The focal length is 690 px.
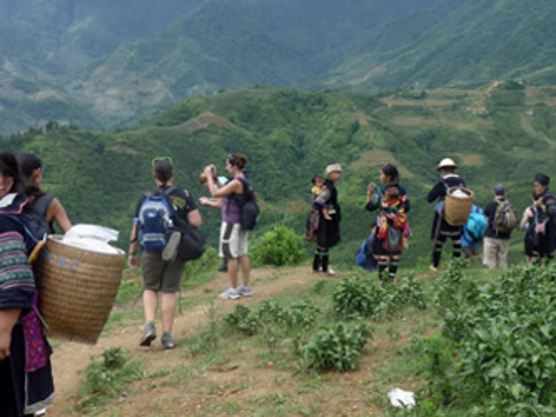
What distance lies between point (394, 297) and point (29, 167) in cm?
331

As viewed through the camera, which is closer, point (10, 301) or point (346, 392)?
point (10, 301)

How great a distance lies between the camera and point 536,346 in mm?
3671

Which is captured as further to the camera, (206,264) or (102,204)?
(102,204)

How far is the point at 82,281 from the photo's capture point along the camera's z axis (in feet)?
10.2

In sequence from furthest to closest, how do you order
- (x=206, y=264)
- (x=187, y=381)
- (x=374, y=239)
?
1. (x=206, y=264)
2. (x=374, y=239)
3. (x=187, y=381)

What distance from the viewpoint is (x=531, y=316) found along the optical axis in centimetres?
412

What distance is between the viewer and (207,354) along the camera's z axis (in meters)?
5.56

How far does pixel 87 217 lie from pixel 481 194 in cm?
2830

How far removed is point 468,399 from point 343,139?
67917 mm

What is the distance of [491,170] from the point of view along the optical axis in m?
65.2

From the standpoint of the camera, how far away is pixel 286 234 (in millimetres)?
12786

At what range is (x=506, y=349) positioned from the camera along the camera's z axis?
12.0 ft

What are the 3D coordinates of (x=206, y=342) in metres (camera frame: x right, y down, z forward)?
(-0.59, 1.11, 5.75)

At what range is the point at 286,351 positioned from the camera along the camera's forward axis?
5.28 meters

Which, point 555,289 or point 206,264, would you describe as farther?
point 206,264

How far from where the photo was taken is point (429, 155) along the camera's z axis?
232ft

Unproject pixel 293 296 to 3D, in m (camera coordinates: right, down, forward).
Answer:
(0.18, 1.04, 8.17)

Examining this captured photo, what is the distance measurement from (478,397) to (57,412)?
110 inches

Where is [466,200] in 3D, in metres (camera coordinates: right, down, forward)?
(2.26, -0.09, 8.06)

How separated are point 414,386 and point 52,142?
6083 cm

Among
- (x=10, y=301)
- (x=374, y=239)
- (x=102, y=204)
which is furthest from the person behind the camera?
(x=102, y=204)

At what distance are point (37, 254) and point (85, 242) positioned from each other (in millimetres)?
206
